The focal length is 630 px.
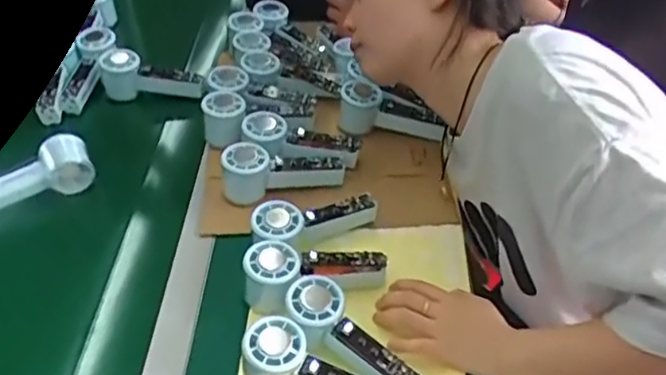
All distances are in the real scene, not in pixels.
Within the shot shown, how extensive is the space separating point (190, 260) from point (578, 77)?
1.470ft

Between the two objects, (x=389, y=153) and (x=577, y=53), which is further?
(x=389, y=153)

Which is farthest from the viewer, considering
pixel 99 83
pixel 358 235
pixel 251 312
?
pixel 99 83

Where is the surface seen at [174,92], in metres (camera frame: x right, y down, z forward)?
(-0.230, -0.138, 0.924)

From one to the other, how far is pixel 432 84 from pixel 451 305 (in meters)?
0.246

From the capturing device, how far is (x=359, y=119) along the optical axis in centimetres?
85.8

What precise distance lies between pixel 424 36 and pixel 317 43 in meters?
0.313

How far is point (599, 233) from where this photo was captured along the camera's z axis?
20.21 inches

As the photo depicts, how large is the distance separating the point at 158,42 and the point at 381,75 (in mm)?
860

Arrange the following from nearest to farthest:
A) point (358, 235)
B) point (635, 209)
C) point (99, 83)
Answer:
point (635, 209) → point (358, 235) → point (99, 83)

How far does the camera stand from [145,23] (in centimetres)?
142.9

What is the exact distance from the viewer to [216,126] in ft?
2.713

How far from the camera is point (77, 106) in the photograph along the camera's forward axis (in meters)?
0.907

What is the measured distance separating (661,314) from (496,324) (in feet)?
0.579

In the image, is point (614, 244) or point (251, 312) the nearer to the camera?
point (614, 244)

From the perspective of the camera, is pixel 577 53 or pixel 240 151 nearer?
pixel 577 53

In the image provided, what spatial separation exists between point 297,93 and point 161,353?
0.399 meters

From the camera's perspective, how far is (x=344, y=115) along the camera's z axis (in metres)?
0.855

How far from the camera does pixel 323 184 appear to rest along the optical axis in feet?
2.594

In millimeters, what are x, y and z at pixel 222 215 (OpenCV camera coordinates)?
(-133, 34, 765)

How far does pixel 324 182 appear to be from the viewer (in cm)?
79.0

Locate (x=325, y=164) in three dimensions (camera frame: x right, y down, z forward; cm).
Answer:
(-1.0, -2.9, 78.3)

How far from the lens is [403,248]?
730 mm
